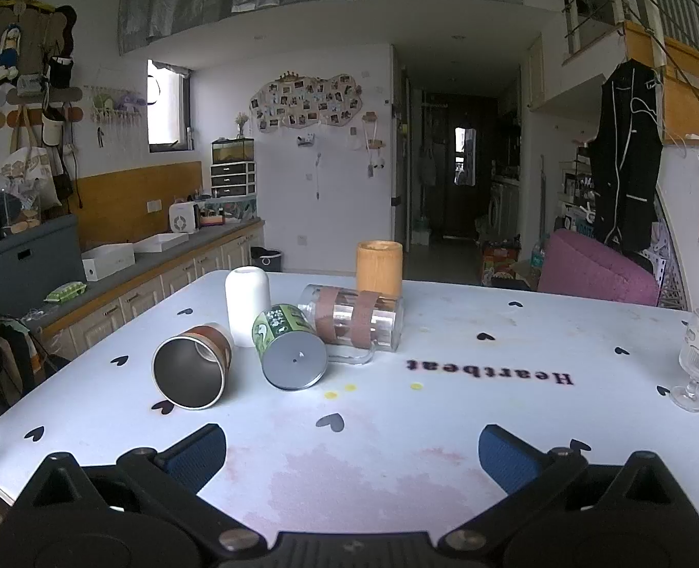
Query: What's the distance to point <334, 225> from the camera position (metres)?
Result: The camera is 2.994 metres from point <334, 225>.
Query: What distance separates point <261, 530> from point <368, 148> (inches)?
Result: That's roughly 110.8 inches.
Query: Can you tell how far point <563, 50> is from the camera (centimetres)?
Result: It's about 148.3 centimetres away.
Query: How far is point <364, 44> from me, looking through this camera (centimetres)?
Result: Looks like 251.5 centimetres.
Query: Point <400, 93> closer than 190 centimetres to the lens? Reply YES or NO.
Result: NO
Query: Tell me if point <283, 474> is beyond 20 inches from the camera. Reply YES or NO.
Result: NO
